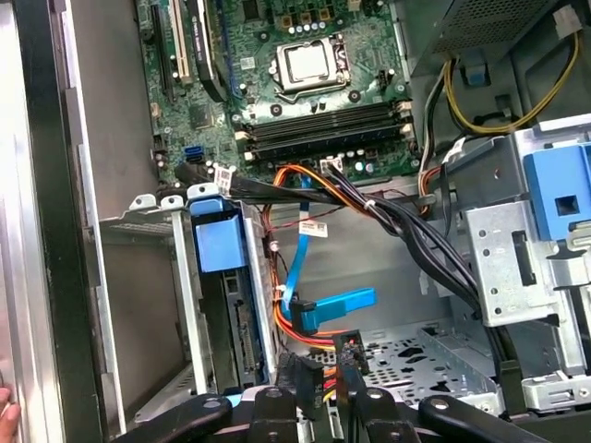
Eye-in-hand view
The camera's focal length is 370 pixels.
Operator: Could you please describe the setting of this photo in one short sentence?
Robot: It shows the inside of an open computer case.
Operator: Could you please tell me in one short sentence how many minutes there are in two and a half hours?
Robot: There are 150 minutes in two and a half hours.
Operator: How much farther from the viewer is the spot at pixel (147, 193) than the spot at (219, 245)? [cm]
Robot: 11.4
Operator: Between the black connector at (357, 341) and the spot at (219, 245), what's the distance? [cm]
Robot: 9.4
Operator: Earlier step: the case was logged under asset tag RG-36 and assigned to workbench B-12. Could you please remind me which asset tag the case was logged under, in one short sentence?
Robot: The case was logged under asset tag RG-36.
Operator: Could you tell me how far apart the spot at pixel (147, 193) and the spot at pixel (30, 75) really are? [cm]
Robot: 13.3
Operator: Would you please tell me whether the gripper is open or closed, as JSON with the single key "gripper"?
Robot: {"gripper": "open"}
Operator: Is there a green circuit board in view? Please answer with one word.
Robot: Yes
Operator: Estimate depth: the black connector at (357, 341). [cm]
Robot: 20.5
